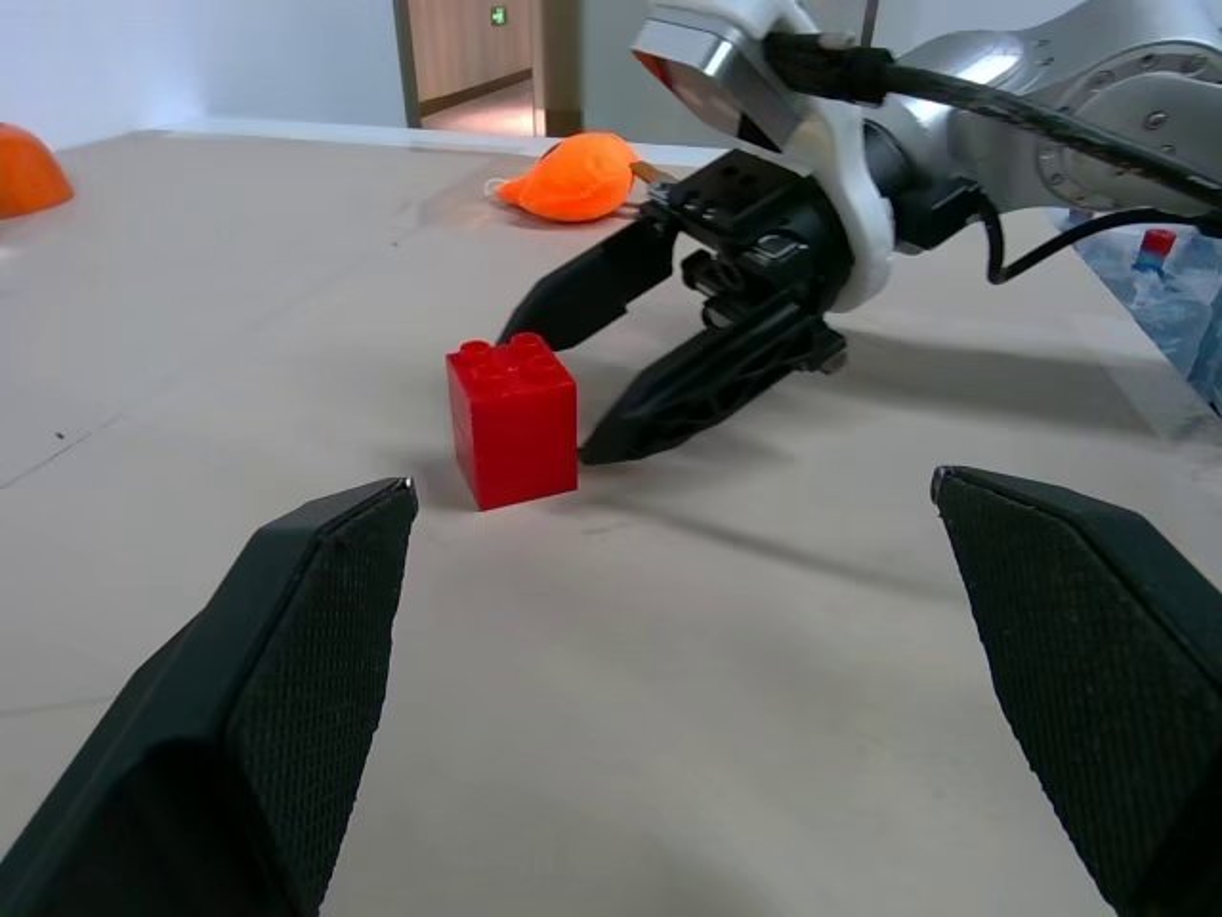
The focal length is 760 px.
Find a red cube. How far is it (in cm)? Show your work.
Pixel: (510, 390)
Edge pixels: (507, 344), (524, 501)
Apparent span = sqrt((524 - 507)^2 + (501 - 344)^2) = 158 px
Actual span ≈ 4.7 cm
Distance = focal length * actual span / apparent span = 760 * 4.7 / 158 = 22.6 cm
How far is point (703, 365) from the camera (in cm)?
21.3
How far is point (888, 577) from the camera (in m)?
0.198
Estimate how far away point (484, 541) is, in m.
0.210
